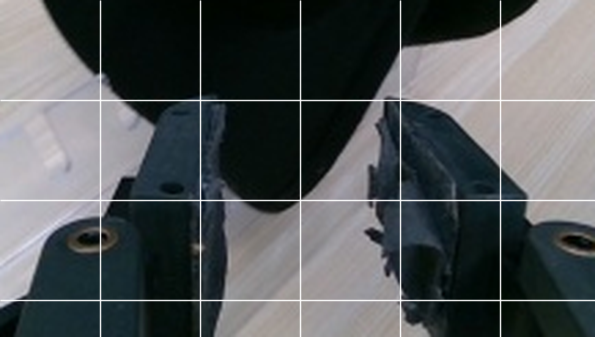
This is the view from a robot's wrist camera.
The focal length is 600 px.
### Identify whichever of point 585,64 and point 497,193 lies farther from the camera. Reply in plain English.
I think point 585,64.

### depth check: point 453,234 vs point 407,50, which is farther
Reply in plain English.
Point 407,50 is the farther one.

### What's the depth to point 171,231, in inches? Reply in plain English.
Around 3.0 inches.

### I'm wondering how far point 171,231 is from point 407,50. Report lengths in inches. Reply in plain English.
~12.2 inches

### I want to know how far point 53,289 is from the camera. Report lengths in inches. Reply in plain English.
About 2.5 inches.

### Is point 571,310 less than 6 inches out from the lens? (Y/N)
Y.

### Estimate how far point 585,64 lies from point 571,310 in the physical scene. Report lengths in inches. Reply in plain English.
~13.6 inches

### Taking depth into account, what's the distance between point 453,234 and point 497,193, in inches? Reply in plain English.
Roughly 0.3 inches in a straight line.

